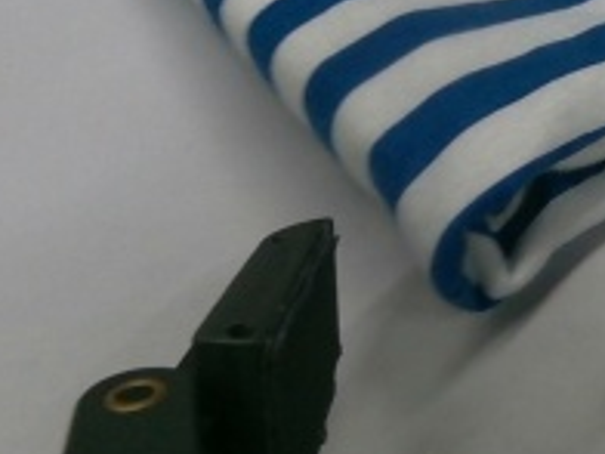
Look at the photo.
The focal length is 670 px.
depth at the cloth seen at (523, 57): 0.102 metres
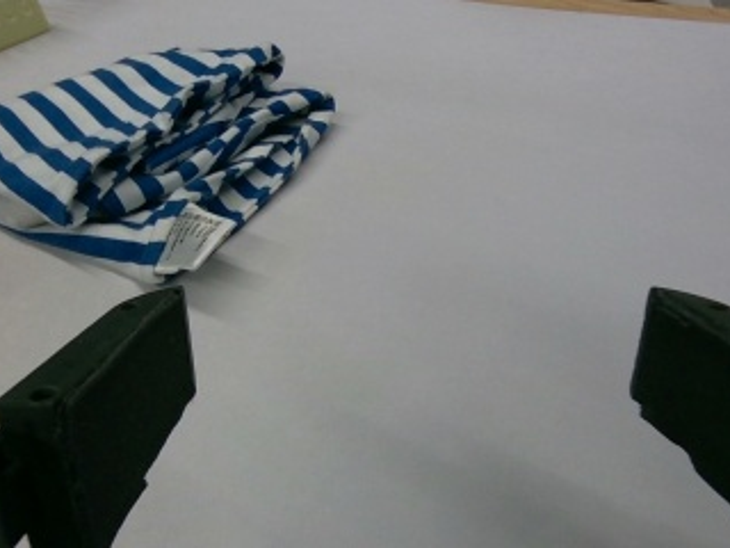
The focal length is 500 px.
depth at the small white label seen at (195, 240): 0.183 metres
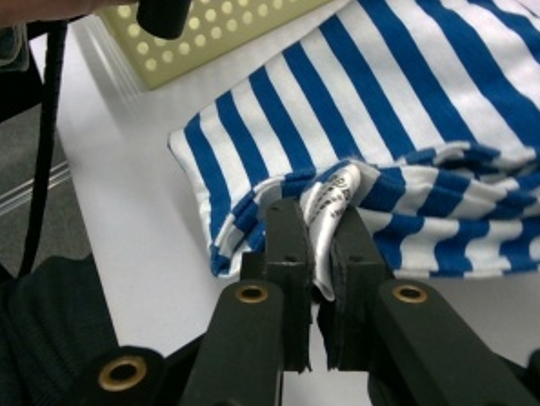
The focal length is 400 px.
depth at the striped cloth seen at (437, 104): 0.131 metres
